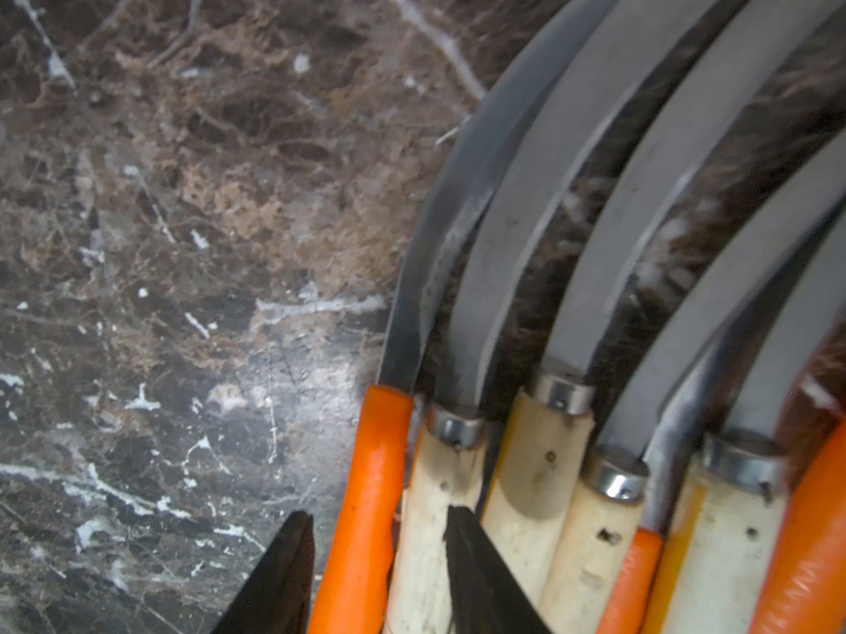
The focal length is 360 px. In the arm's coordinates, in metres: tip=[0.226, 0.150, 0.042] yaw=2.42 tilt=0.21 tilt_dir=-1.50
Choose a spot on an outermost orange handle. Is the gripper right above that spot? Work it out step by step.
Outermost orange handle: at (361, 505)
Where the gripper would land: (393, 466)
Error right in the picture: about -0.010 m
Error up in the picture: about -0.014 m
Picture right, in the arm's axes = (cos(yaw), sin(yaw)) = (cos(2.42), sin(2.42)) = (-0.751, 0.661)
Picture up, in the arm's axes = (-sin(yaw), cos(yaw)) = (-0.661, -0.751)
Move = error right * picture right + error up * picture up = -0.010 * (-0.751, 0.661) + (-0.014) * (-0.661, -0.751) = (0.017, 0.004) m
Goal = tip + move = (0.226, 0.150) + (0.017, 0.004) = (0.243, 0.154) m
Distance to move = sqrt(0.017^2 + 0.004^2) = 0.017 m
Lined up (within 0.02 m)? 0.017 < 0.02, so yes
